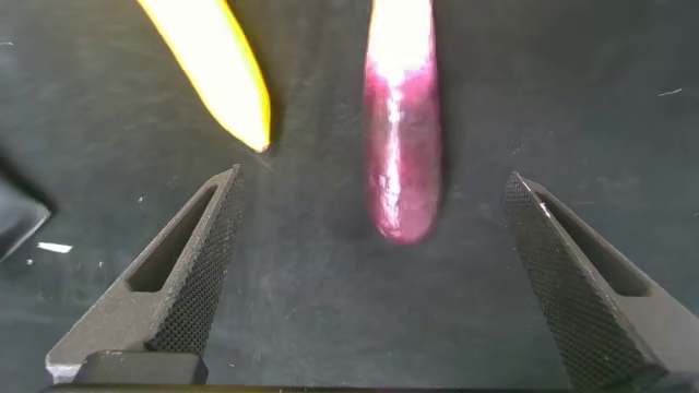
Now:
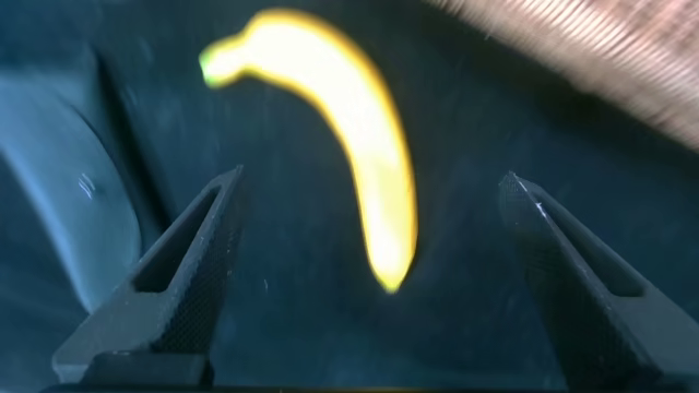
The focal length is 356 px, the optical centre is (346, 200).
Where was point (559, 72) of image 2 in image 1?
out of view
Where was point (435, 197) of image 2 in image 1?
[264, 20]
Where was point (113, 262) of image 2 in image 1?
out of view
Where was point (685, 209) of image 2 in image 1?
out of view
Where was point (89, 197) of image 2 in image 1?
out of view
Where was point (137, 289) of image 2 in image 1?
on the gripper
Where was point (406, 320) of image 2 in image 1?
[301, 187]
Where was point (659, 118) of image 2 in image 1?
out of view
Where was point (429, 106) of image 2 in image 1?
out of view
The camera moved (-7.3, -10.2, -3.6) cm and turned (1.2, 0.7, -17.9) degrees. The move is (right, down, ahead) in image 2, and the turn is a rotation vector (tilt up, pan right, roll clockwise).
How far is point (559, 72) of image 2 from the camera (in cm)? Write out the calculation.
In image 1: out of view, so can't triangulate
Depth ≈ 20.0 cm
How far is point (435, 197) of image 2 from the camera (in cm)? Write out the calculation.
In image 1: (264, 20)
Lens distortion: small
With the camera's turn undone = (264, 20) rotated by (-1.2, -0.7, 17.9) degrees = (318, 12)
Disparity in y = 12 - 197 = -185 px
Pixels from centre = 12 - 200 = -188 px
Depth = (focal length · move down - pixels from centre · move ahead) / disparity = (356 · (-10.2) - (-188) · (-3.6)) / (-185) = (-3631.2 - 676.8) / (-185) = -4308 / (-185) = 23.3 cm
